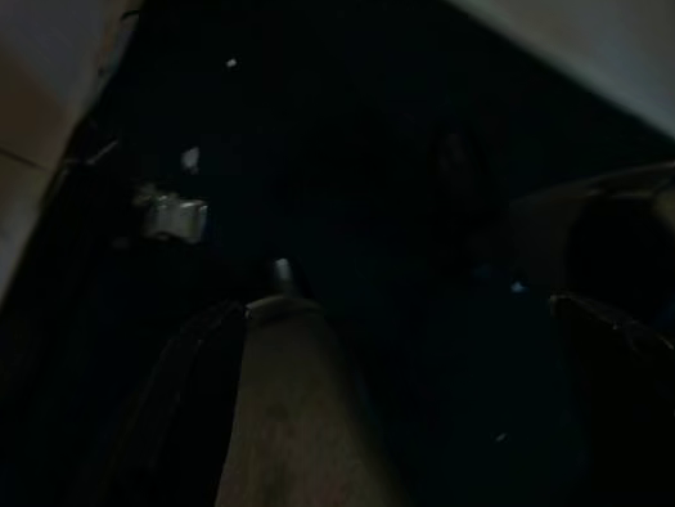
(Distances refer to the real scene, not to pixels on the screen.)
Operator: Give me the direct distance from the spot at <301, 236> to the spot at <363, 318>. Roughly is fine. Answer in a sentence.
Robot: The spot at <301, 236> and the spot at <363, 318> are 5 inches apart.
Operator: Find the distance between the spot at <347, 301> and the camera. Roughly is fine. Answer in a sentence.
Robot: The distance from the camera to the spot at <347, 301> is 25 inches.
Operator: Please report the distance between the lens and the spot at <427, 99>. Roughly is fine. Answer in a sentence.
Robot: Seen from the camera, the spot at <427, 99> lies at a depth of 24 inches.
Operator: Guess how far the spot at <131, 104> is from the lens. Roughly is fine. Answer in a sentence.
Robot: The spot at <131, 104> is at a depth of 22 inches.
Operator: Quick one: depth of the spot at <363, 318>? Roughly is fine. Answer in a sentence.
Robot: By my estimate, the spot at <363, 318> is 25 inches from the camera.
